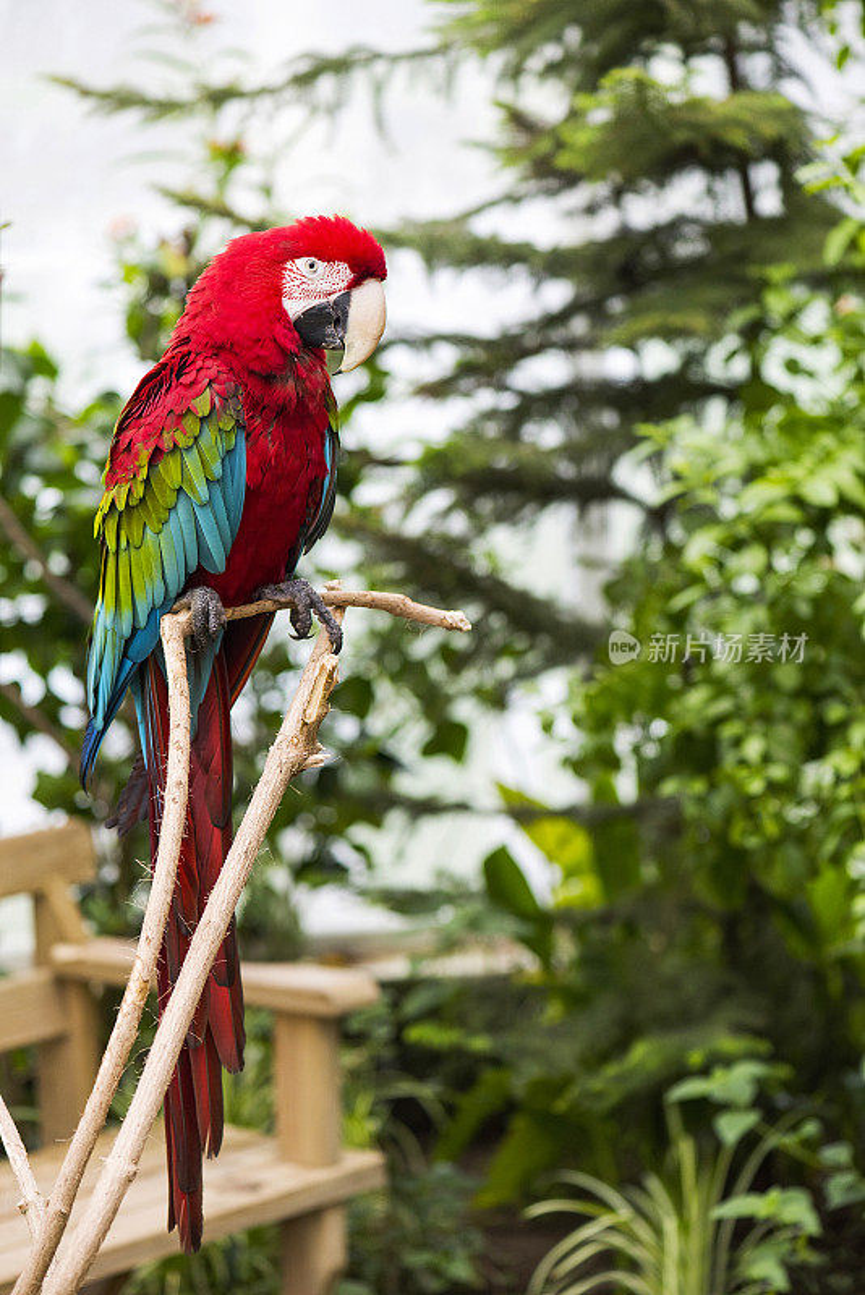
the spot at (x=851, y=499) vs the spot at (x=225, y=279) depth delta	0.8 m
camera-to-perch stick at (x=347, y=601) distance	1.7 m
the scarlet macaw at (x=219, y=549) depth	1.7 m
